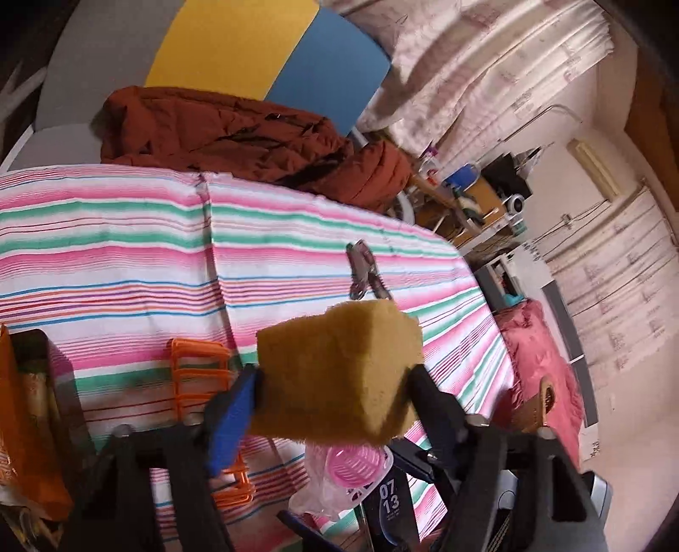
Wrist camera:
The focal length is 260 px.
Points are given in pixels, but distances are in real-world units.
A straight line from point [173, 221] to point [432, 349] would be 16.8 inches long.
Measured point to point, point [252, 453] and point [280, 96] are 34.6 inches apart.
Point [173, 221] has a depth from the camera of 9.2 inches.
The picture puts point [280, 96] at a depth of 24.5 inches.
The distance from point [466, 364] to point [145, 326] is 21.3 inches.
